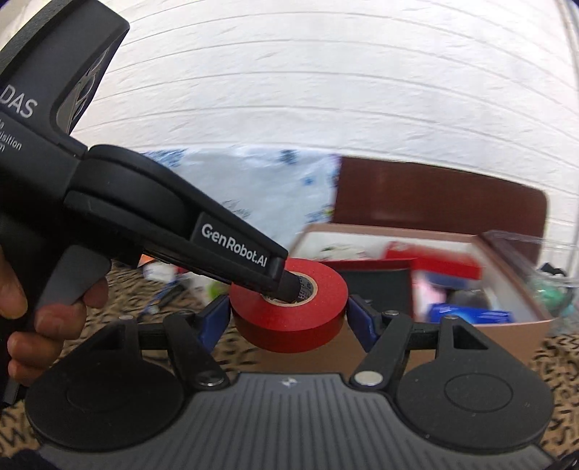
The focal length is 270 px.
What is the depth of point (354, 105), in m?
0.458
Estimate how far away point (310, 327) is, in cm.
11.4
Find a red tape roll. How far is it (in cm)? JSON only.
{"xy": [278, 327], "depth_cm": 11.4}
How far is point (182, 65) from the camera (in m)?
0.488
